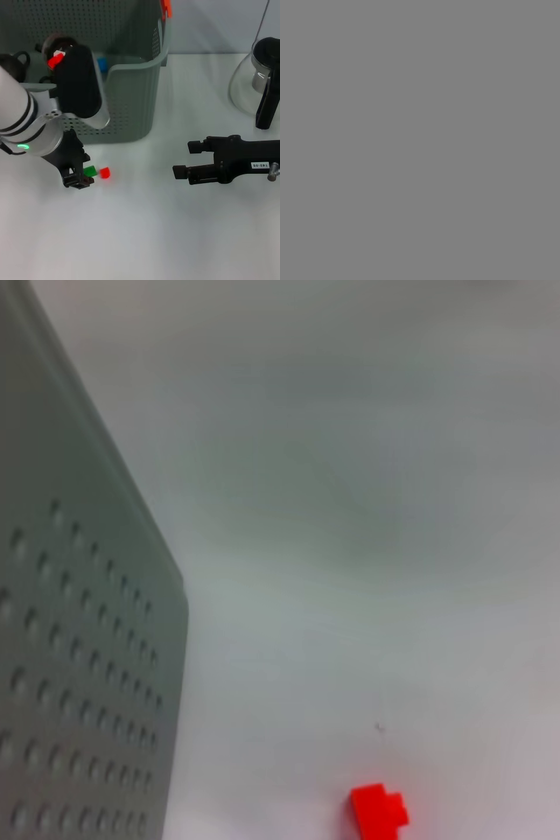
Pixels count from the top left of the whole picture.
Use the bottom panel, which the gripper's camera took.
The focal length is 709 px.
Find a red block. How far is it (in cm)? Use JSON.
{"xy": [378, 811], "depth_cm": 19.7}
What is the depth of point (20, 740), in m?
0.118
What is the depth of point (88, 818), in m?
0.149
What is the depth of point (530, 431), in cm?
23.9
